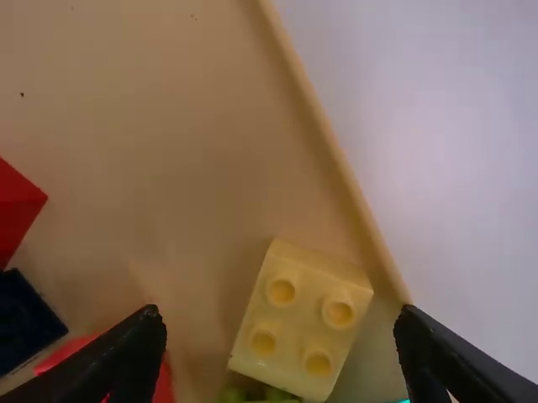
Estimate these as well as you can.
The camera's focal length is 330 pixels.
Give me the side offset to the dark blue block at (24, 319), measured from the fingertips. 87 mm to the left or so.
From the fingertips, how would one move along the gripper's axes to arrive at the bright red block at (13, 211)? Move the gripper 89 mm to the left, 23 mm up and 27 mm forward.
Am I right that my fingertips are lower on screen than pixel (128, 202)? Yes.
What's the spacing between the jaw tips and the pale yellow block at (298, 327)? Roughly 6 mm.
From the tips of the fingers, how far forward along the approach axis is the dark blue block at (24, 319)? Close to 13 mm.
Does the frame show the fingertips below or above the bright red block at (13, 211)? In the frame, the fingertips are below the bright red block at (13, 211).
